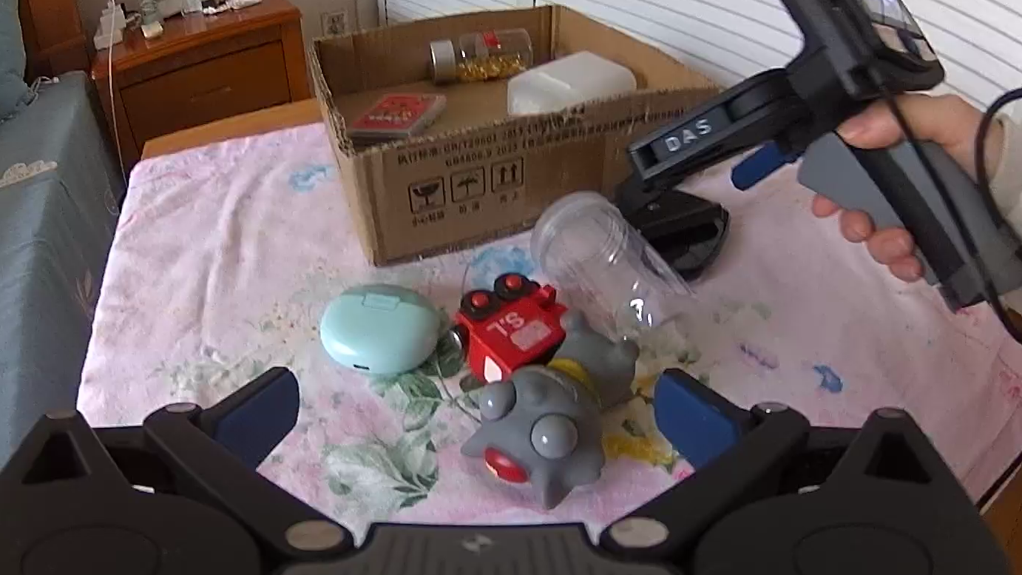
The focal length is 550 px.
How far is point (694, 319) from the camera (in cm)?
28.4
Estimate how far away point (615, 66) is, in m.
0.410
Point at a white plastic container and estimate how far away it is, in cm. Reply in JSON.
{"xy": [579, 78], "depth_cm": 39.2}
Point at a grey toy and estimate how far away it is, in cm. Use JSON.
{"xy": [538, 435], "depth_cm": 19.4}
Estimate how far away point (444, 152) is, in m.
0.291
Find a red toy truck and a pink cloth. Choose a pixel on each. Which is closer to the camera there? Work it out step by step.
Red toy truck: at (509, 325), depth ≈ 24.9 cm
Pink cloth: at (234, 244), depth ≈ 34.4 cm
Comparison: 24.9 < 34.4
Closer to the camera: red toy truck
